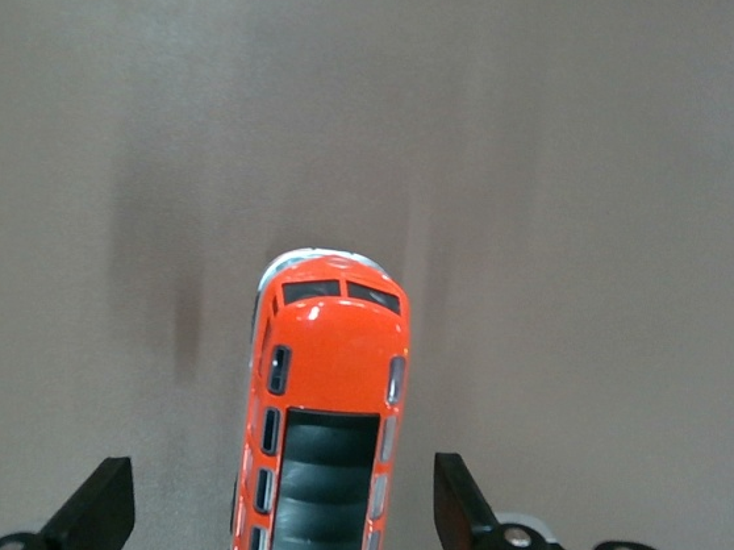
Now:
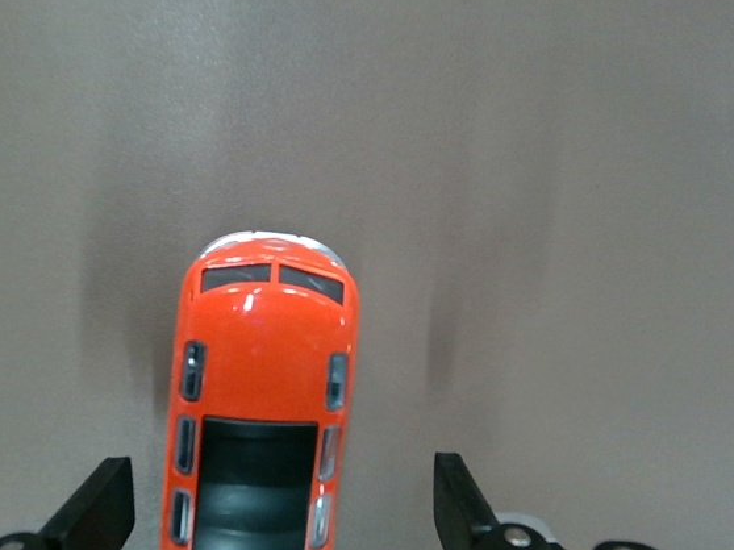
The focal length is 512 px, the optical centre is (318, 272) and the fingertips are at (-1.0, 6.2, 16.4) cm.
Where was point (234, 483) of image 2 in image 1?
[308, 463]
